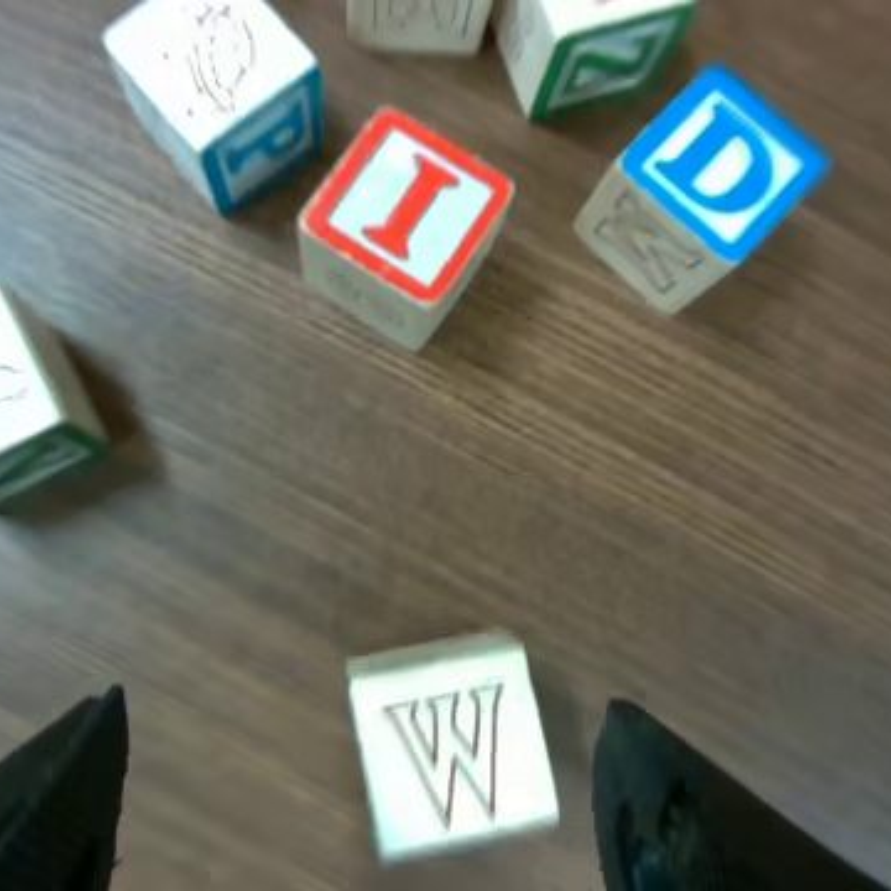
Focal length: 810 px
Find the gripper-frame vertical offset from the pointing axis to the red-faced cube. (Unit: mm) Just the number. Positive means up.

48

lateral delta fingertips to the red-faced cube
(Unit: mm) Just the number. Count right as positive.

8

